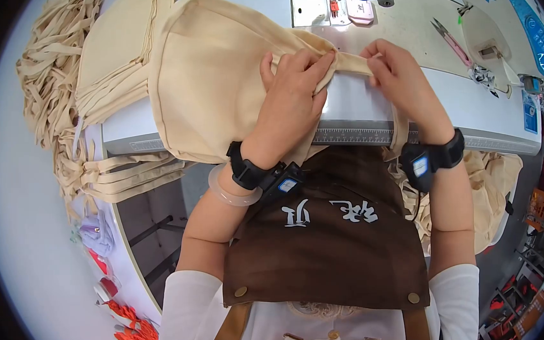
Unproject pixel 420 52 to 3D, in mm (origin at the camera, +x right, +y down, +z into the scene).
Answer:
(228, -185, 200)

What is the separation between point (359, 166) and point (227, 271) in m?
0.320

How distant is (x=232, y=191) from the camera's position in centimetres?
26.1

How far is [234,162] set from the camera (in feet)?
0.785

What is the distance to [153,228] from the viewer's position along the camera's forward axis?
1.029m

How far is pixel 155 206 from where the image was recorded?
1.293 m

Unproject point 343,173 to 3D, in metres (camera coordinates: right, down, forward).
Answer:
(0.151, 0.007, 0.399)

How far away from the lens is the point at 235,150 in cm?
24.1

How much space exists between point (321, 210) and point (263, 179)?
92 millimetres

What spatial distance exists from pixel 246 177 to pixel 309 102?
4.45 inches

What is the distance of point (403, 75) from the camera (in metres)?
0.158

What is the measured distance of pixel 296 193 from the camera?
0.326 meters

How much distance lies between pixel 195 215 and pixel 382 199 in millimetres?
361

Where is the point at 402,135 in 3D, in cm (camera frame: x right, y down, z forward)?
(18.3, -4.9, 23.1)

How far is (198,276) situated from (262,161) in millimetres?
169

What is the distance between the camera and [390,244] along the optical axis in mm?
192

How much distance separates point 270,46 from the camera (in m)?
0.230
